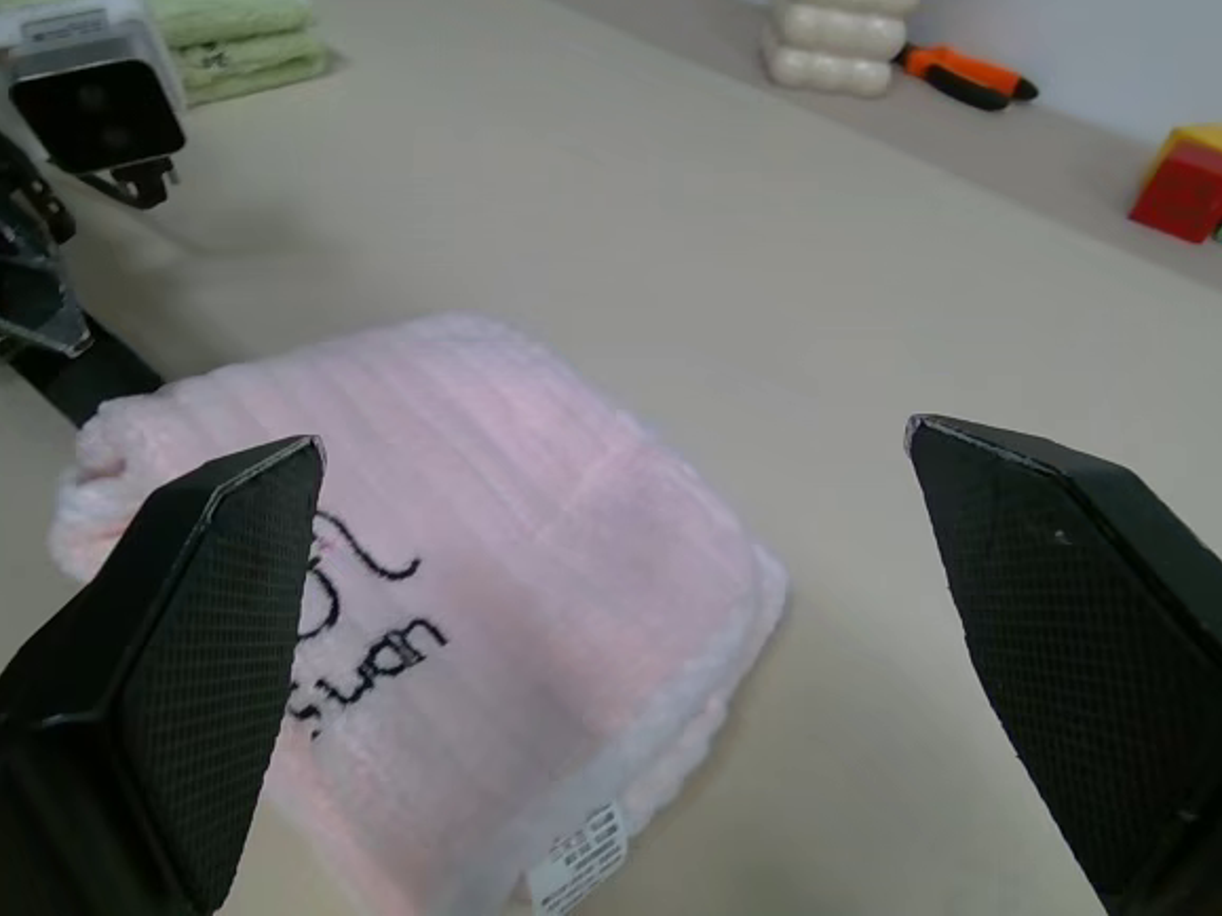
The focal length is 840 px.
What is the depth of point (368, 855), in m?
0.155
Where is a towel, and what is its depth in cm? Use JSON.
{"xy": [484, 516], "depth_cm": 21.8}
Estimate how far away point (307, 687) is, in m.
0.172
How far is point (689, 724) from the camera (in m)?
0.200
